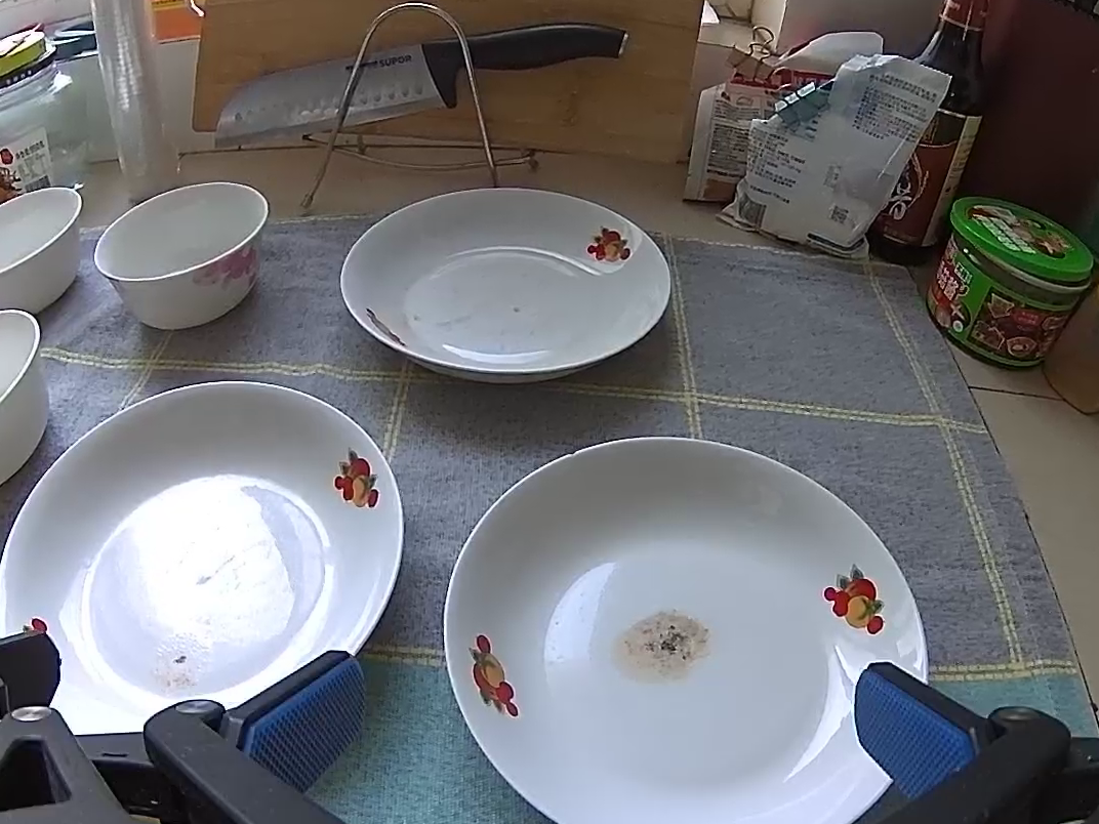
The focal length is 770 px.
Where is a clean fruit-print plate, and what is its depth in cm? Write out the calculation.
Pixel: (497, 281)
Opposite edges: (341, 284), (669, 284)
Size in the image = 669 - 341 = 328 px
True size ~ 18.1 cm
Depth = focal length * true size / size in the image = 770 * 18.1 / 328 = 42.5 cm
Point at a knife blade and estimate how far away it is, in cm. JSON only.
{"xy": [401, 82], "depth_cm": 43.8}
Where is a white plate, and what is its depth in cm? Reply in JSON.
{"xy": [657, 646], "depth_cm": 29.5}
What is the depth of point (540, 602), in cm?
29.7
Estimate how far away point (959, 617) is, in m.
0.325
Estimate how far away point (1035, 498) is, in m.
0.383
